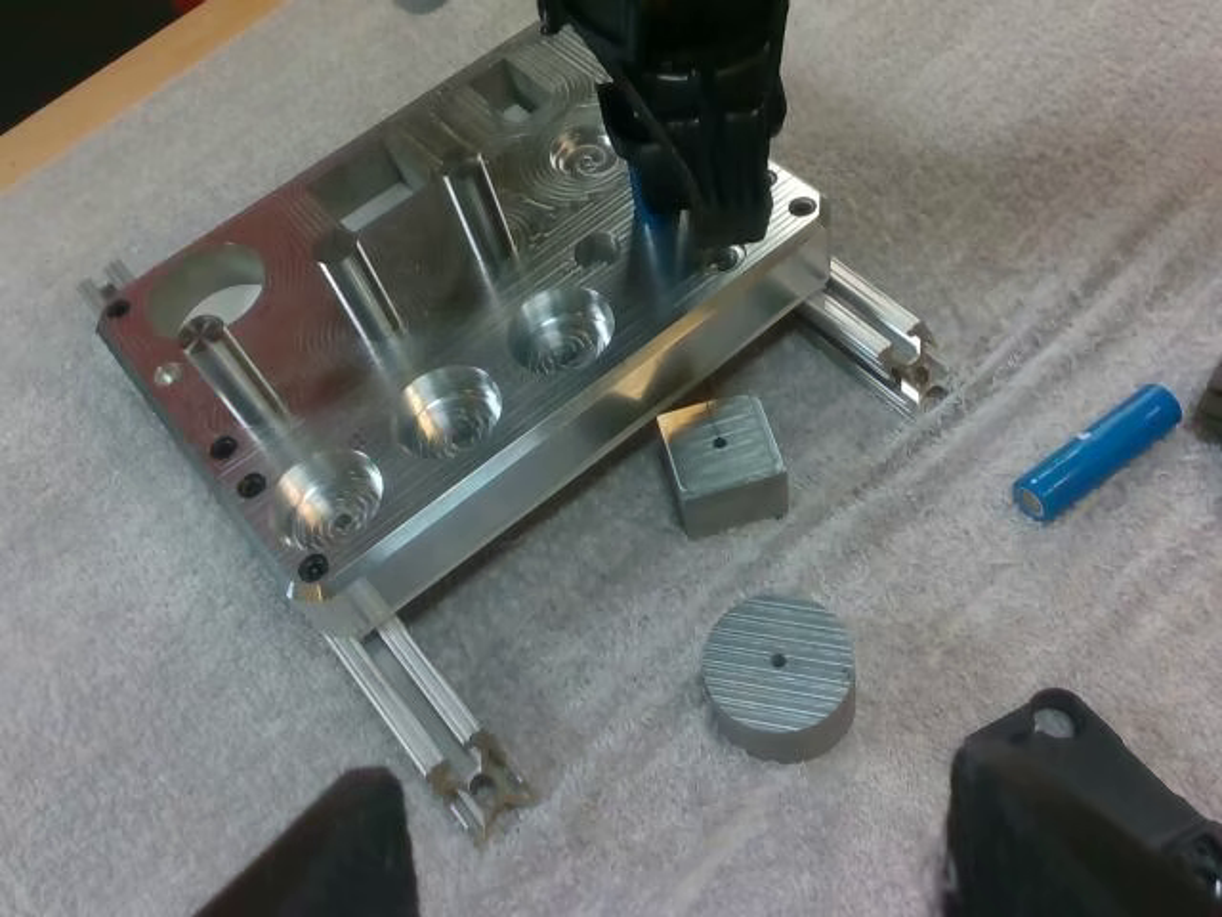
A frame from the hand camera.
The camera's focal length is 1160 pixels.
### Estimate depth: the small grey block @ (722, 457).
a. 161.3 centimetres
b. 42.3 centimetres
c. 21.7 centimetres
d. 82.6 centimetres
b. 42.3 centimetres

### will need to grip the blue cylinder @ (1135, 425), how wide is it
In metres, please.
0.017 metres

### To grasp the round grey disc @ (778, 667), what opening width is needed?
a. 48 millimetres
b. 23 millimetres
a. 48 millimetres

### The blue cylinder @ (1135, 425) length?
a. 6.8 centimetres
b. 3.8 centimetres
a. 6.8 centimetres

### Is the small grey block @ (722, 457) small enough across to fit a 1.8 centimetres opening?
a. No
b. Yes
a. No

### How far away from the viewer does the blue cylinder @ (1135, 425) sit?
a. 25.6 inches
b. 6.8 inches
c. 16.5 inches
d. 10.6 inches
c. 16.5 inches

